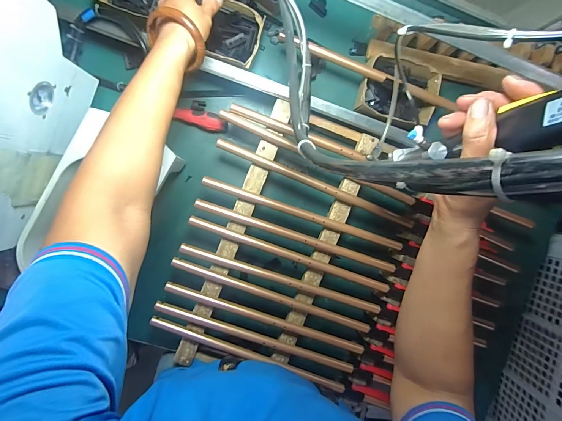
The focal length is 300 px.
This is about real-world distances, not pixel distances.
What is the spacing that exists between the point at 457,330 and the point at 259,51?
53.8 centimetres

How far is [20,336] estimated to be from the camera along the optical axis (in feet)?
0.633

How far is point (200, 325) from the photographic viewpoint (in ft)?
1.807

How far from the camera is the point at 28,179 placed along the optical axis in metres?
0.453

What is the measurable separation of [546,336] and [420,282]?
0.601 m

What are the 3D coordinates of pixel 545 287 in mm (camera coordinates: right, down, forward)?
(623, 182, 717)

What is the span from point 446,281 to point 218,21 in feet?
1.714

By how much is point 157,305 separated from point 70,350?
0.345 metres

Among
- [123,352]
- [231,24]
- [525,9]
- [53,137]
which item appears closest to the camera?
[123,352]

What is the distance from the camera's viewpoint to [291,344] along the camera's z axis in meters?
0.565

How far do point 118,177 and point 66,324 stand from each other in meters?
0.146

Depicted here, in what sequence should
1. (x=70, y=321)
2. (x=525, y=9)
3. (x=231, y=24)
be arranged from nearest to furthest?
1. (x=70, y=321)
2. (x=231, y=24)
3. (x=525, y=9)

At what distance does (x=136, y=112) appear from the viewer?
326 millimetres

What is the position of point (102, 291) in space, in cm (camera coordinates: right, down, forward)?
(-13.5, 6.2, 23.1)

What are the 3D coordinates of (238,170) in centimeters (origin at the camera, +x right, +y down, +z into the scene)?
(-8.2, -7.7, 58.3)

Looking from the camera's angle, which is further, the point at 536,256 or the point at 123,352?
the point at 536,256

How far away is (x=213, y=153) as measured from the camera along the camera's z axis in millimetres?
571

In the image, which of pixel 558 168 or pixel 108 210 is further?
pixel 108 210

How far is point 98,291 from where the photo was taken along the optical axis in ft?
0.752

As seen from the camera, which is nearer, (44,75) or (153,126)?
(153,126)

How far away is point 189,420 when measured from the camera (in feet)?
0.833

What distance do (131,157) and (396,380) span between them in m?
0.406

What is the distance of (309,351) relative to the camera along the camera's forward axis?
0.562 m
